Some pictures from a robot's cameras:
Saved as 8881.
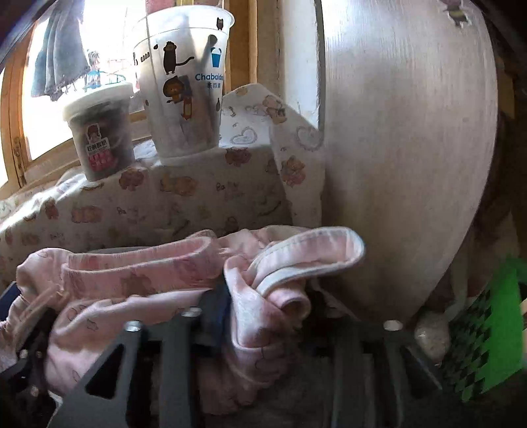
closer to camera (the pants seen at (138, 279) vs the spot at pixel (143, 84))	the pants seen at (138, 279)
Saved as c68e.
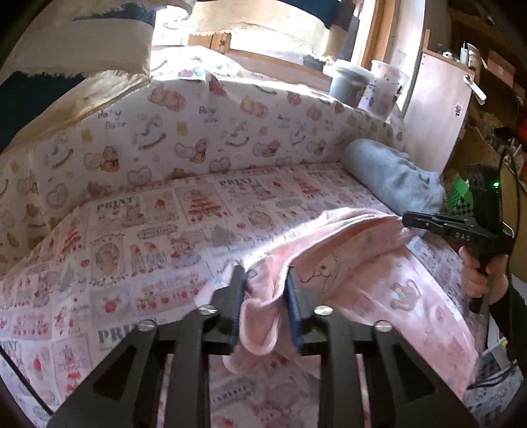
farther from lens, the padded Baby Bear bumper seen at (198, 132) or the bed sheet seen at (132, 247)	the padded Baby Bear bumper
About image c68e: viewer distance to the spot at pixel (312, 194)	31.5 centimeters
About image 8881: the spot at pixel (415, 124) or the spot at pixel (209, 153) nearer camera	the spot at pixel (415, 124)
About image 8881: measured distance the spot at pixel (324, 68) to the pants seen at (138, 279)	28.3 centimeters
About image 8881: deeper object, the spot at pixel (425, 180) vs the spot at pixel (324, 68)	the spot at pixel (324, 68)
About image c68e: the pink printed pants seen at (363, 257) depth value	18.8 centimeters
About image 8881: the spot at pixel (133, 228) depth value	21.0 centimeters
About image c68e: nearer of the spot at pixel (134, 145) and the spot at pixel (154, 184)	the spot at pixel (134, 145)
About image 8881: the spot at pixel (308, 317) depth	8.3 centimeters
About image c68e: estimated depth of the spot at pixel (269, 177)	32.8 centimeters
